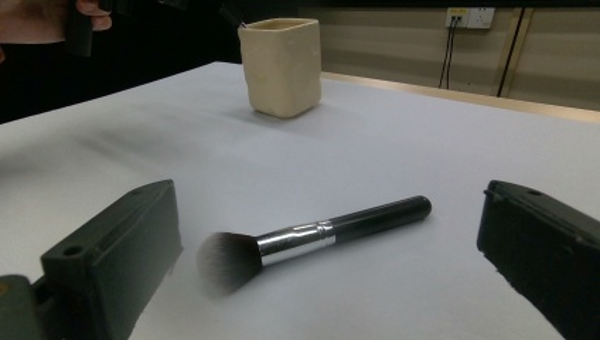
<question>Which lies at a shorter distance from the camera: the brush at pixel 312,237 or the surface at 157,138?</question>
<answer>brush at pixel 312,237</answer>
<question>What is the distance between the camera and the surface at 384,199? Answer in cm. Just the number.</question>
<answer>24.8</answer>
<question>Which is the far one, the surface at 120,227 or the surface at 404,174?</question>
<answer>surface at 404,174</answer>
